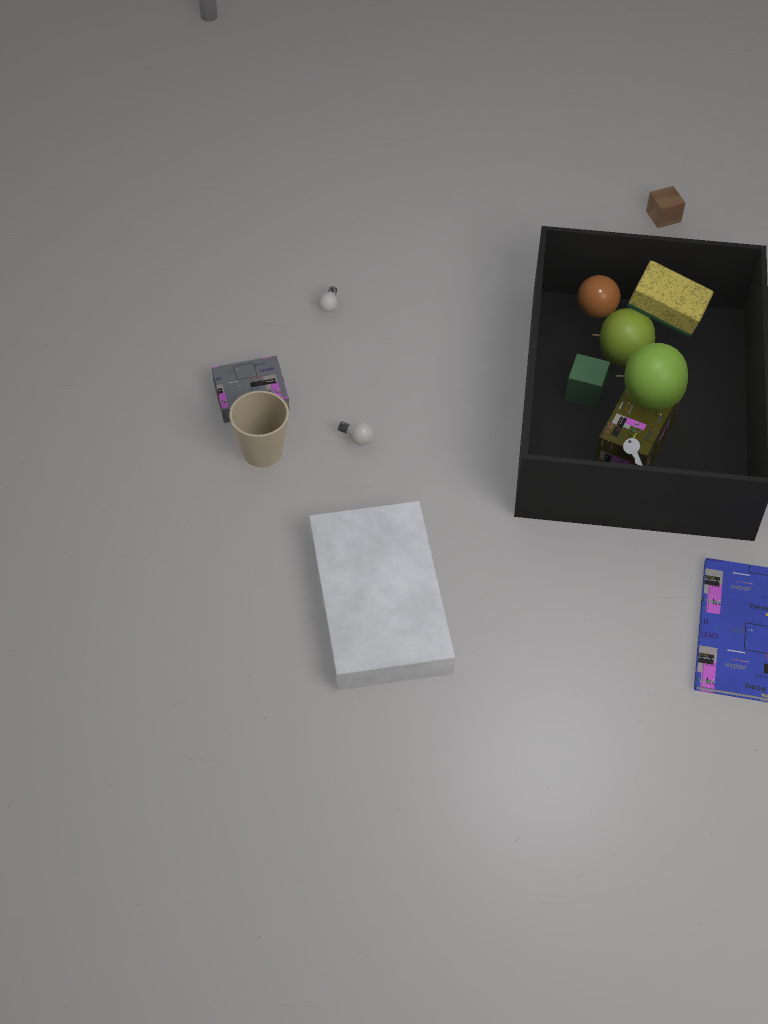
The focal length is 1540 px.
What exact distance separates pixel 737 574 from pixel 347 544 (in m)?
0.48

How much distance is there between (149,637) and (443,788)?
39.6 cm

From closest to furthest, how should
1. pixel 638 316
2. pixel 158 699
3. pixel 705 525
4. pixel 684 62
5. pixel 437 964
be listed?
1. pixel 437 964
2. pixel 158 699
3. pixel 705 525
4. pixel 638 316
5. pixel 684 62

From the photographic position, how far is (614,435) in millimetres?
1915

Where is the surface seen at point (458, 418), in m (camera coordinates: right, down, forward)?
(0.098, -0.123, 2.030)

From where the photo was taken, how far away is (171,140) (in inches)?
92.44

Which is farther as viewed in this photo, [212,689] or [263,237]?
[263,237]

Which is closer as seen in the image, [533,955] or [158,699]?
[533,955]

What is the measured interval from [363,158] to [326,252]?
0.679 ft

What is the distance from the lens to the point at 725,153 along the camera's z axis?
92.11 inches

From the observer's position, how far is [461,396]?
2052mm

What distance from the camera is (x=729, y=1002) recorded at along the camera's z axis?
157.8 centimetres

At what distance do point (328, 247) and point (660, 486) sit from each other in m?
0.65

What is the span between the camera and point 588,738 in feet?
5.76

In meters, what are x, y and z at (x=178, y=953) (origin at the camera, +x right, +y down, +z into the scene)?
(-0.214, 0.460, 1.604)

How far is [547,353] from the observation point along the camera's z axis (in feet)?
6.87

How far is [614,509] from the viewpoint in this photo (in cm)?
189.9
